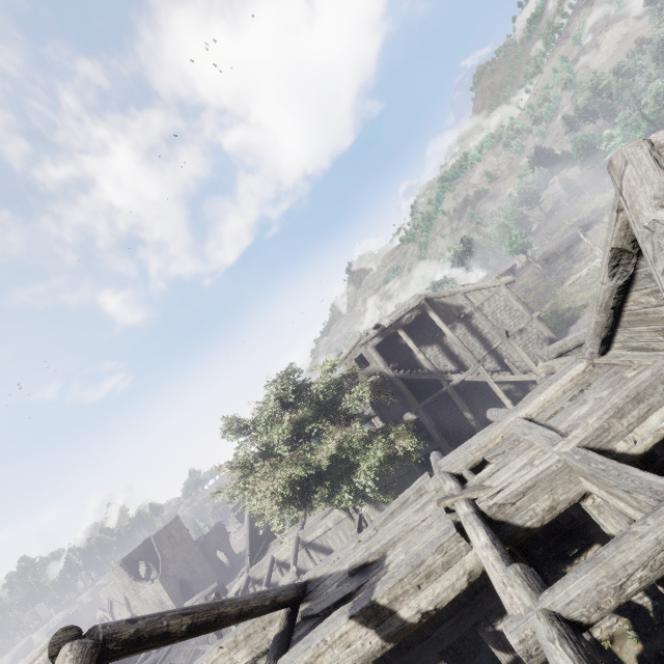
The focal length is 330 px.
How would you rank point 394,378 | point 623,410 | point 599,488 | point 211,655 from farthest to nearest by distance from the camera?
1. point 394,378
2. point 211,655
3. point 623,410
4. point 599,488

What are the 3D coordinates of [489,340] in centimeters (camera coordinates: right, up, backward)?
(1076, -60, -2273)

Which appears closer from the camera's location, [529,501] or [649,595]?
[529,501]

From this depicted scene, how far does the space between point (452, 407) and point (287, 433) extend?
12.5 meters

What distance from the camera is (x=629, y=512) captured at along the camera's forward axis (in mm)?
4469

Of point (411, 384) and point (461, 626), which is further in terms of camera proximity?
point (411, 384)

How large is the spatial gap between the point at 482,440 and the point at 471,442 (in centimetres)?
43

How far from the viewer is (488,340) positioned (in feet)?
74.6

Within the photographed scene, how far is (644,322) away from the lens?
574 centimetres

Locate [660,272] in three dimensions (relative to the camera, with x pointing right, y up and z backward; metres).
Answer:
(3.10, 0.56, -3.14)

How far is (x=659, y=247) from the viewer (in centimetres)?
322

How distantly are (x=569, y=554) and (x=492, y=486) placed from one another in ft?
10.1

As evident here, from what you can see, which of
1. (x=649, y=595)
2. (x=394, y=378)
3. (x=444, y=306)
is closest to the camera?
(x=649, y=595)

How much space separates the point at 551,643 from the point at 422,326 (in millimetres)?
21046

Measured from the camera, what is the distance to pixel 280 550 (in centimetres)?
2261

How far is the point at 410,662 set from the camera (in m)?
8.28

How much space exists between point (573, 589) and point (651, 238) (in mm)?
3766

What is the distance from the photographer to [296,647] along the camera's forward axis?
20.7ft

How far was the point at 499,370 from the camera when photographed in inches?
872

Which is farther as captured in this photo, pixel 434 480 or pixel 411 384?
pixel 411 384

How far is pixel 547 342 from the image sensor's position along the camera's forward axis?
22.1 metres

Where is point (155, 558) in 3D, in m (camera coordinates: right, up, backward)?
(-22.81, -29.23, -42.81)

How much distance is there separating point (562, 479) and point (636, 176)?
4.71 m
